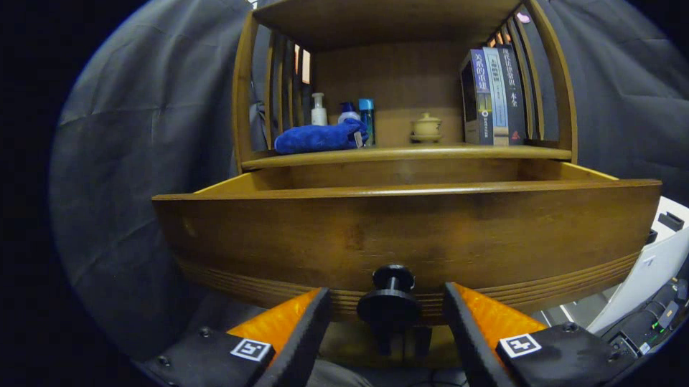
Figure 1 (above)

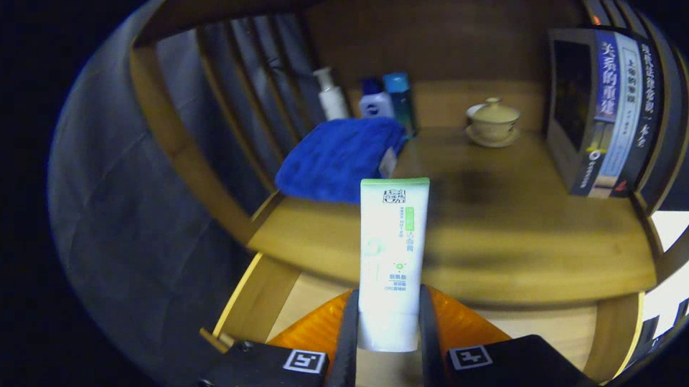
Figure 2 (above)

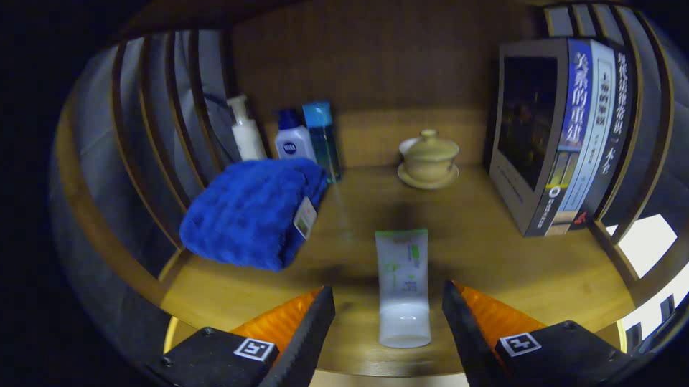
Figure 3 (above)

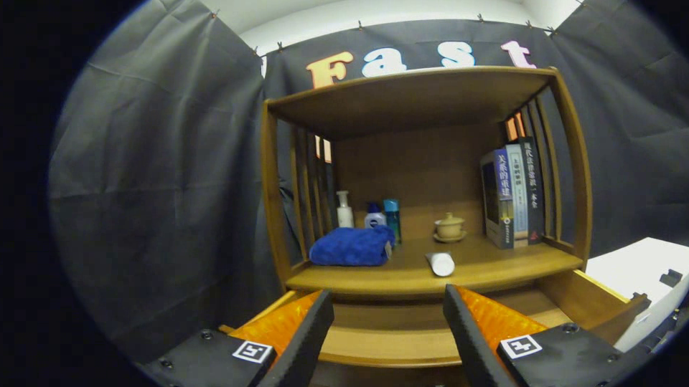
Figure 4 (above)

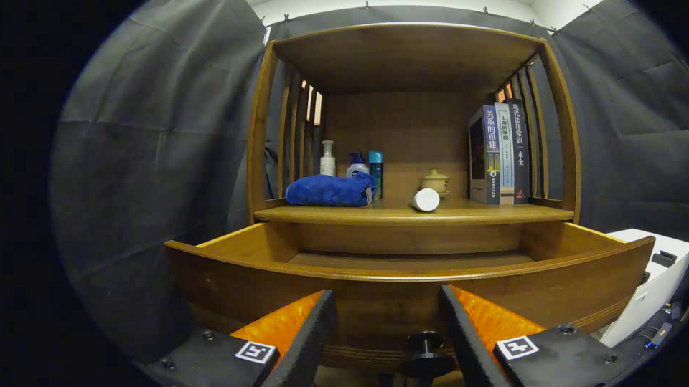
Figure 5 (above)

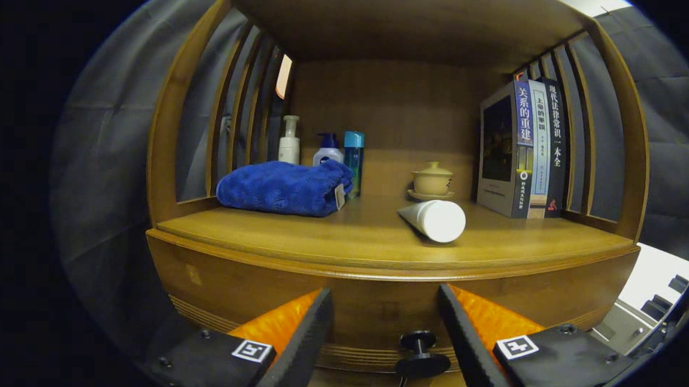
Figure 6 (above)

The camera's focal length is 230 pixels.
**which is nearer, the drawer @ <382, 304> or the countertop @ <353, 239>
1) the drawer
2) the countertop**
1) the drawer

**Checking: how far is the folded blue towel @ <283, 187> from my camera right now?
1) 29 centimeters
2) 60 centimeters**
1) 29 centimeters

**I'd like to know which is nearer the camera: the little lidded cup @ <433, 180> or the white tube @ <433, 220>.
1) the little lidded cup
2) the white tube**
2) the white tube

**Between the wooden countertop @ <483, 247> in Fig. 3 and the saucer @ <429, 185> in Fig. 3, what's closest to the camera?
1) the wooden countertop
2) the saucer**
1) the wooden countertop

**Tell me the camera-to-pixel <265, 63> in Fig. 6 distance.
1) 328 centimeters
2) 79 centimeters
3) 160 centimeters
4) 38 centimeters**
4) 38 centimeters

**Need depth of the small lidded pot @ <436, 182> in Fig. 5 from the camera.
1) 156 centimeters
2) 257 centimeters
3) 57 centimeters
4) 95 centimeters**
3) 57 centimeters

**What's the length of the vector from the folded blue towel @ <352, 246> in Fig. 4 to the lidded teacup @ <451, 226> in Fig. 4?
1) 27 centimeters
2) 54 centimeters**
1) 27 centimeters

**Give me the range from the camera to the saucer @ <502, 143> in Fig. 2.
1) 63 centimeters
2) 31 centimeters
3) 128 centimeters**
2) 31 centimeters

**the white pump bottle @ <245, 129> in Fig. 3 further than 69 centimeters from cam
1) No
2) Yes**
1) No

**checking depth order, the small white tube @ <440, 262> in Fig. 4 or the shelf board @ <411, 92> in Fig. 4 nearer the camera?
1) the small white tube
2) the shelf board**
1) the small white tube

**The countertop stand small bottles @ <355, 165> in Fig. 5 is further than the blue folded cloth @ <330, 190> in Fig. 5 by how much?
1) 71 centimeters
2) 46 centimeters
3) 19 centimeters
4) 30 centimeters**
3) 19 centimeters

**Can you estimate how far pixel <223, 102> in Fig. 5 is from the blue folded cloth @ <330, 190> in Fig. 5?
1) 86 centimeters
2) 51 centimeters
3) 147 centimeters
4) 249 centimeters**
1) 86 centimeters

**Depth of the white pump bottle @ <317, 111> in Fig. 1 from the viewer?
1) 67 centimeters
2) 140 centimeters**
1) 67 centimeters

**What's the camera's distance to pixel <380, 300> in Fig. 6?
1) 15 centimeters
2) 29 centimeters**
1) 15 centimeters

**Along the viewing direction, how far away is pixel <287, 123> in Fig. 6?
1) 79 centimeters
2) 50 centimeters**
2) 50 centimeters

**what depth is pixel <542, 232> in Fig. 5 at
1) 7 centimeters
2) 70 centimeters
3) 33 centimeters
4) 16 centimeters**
3) 33 centimeters

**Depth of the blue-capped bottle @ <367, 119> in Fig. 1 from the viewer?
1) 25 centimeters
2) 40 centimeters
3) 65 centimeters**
3) 65 centimeters

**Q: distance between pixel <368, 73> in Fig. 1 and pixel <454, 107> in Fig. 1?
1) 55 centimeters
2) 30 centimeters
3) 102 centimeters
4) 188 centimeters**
2) 30 centimeters

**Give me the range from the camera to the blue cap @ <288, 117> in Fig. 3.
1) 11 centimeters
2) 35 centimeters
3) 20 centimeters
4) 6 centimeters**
2) 35 centimeters

